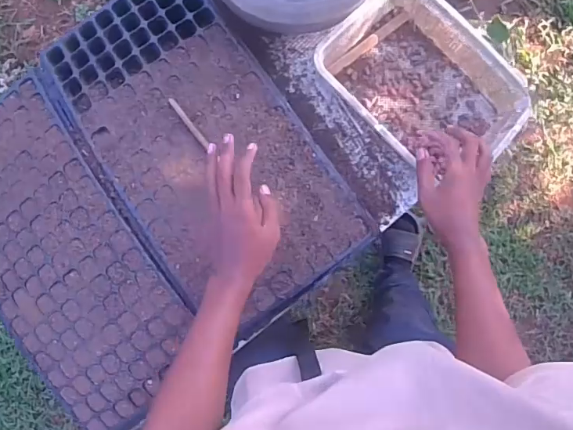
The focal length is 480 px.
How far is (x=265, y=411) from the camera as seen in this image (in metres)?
0.40

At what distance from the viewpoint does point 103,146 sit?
656 mm

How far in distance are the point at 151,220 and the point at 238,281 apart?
19.3 cm

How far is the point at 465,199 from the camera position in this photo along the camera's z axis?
1.760 ft

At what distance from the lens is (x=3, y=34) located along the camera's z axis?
1323mm

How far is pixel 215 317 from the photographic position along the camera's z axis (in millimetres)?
498

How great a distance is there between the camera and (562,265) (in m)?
1.46

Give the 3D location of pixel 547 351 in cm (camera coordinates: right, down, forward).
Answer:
(91.5, 50.5, 148.3)

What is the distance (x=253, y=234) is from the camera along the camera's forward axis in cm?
54.5

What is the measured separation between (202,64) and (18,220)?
363mm

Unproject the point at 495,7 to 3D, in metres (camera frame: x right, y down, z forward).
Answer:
(0.670, -0.673, 1.349)

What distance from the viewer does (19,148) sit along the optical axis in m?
0.65

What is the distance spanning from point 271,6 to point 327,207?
0.930 feet

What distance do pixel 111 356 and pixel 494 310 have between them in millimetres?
517

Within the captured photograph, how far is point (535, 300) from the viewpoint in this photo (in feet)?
4.83

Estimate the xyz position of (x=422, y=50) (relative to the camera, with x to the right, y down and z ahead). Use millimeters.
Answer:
(213, -259, 708)
